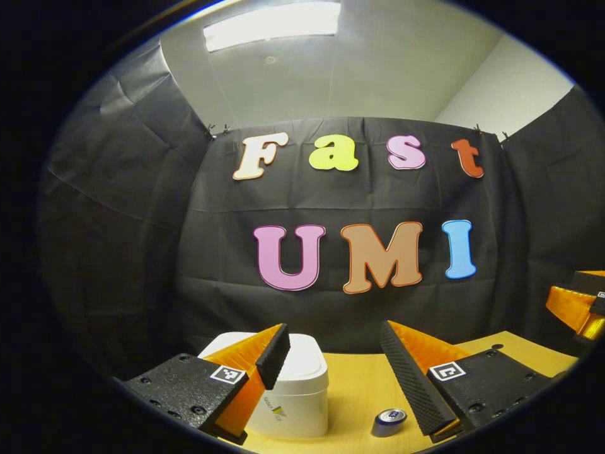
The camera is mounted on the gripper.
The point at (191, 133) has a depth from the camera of 846 mm.
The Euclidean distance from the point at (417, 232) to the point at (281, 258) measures 535 mm.
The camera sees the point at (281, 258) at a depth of 759 mm.
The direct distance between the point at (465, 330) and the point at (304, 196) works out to 916 mm.
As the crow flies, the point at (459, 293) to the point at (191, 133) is 1510 mm.
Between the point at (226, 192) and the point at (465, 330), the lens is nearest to the point at (465, 330).
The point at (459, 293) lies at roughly 550 mm from the camera.
